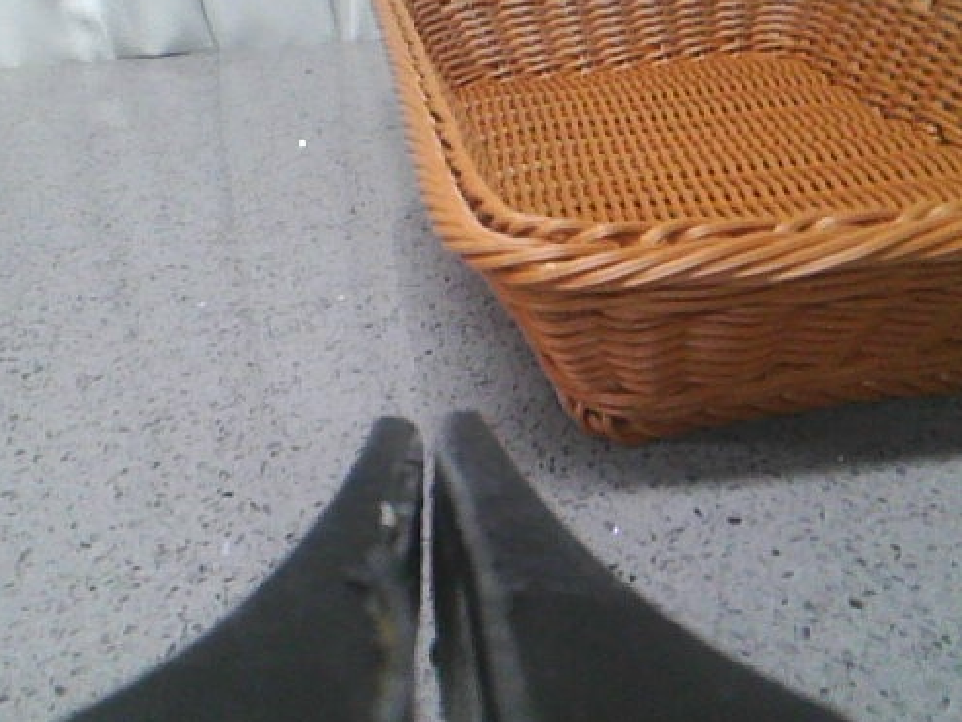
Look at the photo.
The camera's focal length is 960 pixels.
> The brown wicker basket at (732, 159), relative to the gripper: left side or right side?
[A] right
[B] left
[A]
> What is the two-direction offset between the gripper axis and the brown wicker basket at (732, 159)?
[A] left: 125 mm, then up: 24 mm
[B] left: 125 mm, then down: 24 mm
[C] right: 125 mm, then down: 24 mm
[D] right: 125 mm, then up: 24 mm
[C]
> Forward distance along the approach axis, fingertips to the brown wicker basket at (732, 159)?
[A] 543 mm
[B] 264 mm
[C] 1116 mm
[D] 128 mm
[B]
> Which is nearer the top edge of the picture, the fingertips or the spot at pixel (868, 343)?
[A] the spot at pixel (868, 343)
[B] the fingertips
[A]
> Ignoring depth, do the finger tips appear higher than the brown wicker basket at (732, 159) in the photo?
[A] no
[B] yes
[A]
